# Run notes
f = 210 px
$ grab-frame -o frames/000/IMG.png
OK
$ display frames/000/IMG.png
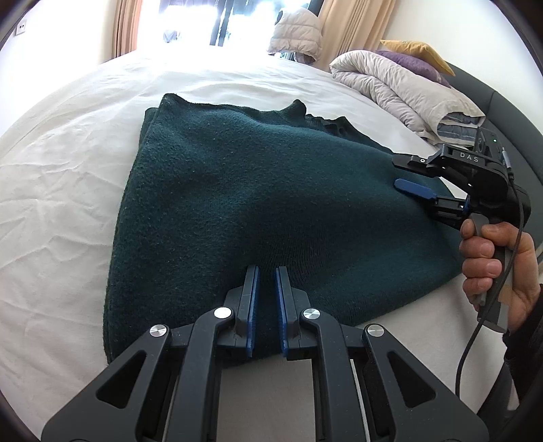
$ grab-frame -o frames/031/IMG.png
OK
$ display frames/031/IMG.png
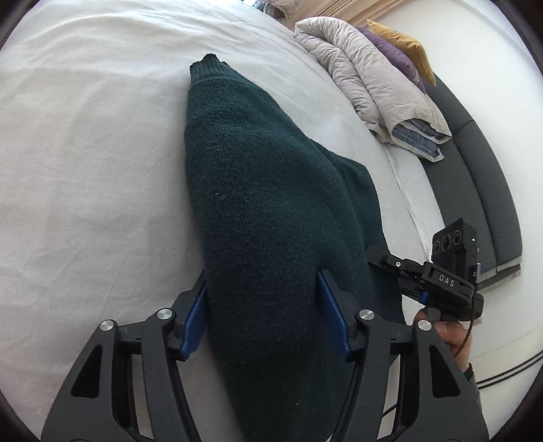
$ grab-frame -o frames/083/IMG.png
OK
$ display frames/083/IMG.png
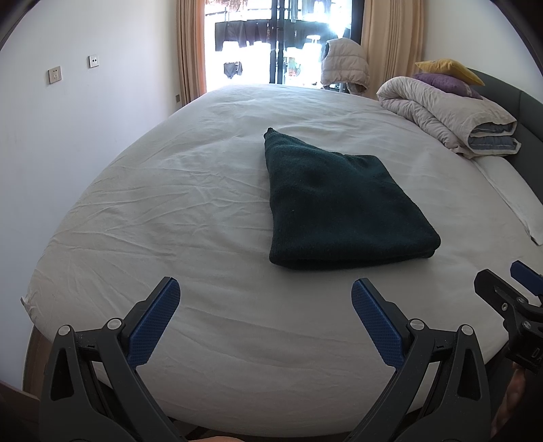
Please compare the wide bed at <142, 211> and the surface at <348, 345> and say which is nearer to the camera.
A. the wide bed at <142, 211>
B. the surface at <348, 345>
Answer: B.
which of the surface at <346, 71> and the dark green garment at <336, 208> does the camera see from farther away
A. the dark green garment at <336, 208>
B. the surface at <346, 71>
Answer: B.
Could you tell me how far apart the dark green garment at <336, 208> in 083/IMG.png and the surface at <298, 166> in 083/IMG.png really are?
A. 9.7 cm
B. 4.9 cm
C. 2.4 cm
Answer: A.
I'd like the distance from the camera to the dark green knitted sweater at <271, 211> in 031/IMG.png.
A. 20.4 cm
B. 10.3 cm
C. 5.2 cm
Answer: B.
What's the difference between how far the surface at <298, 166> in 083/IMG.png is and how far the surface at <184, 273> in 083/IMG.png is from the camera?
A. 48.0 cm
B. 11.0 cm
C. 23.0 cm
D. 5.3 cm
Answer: B.
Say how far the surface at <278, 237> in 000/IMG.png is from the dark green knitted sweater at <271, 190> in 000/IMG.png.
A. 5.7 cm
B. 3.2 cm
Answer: B.
